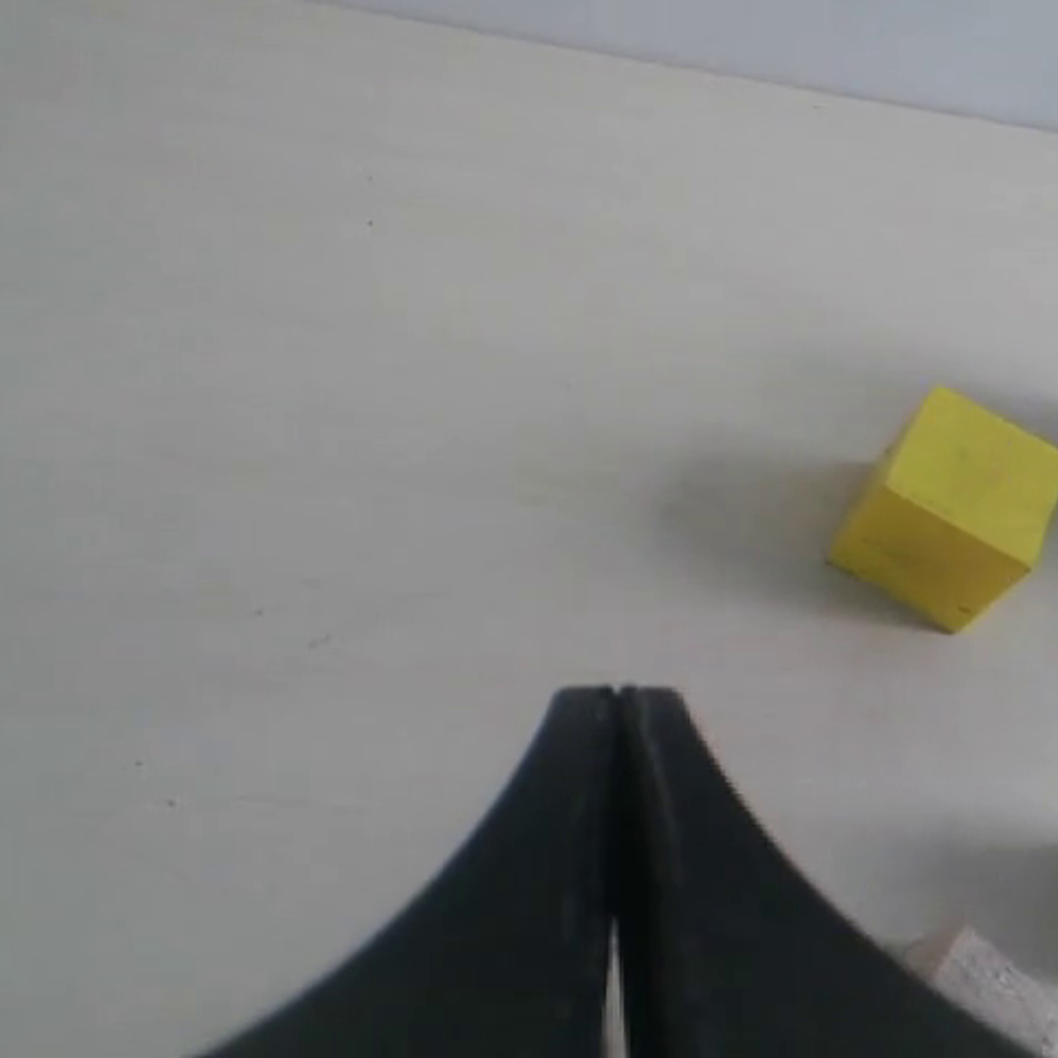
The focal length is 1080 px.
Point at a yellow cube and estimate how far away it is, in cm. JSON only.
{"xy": [944, 530], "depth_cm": 39.8}
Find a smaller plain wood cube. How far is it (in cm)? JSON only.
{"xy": [955, 959], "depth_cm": 33.2}
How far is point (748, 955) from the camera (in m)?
0.069
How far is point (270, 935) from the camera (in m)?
0.331
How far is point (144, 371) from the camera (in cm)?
42.6
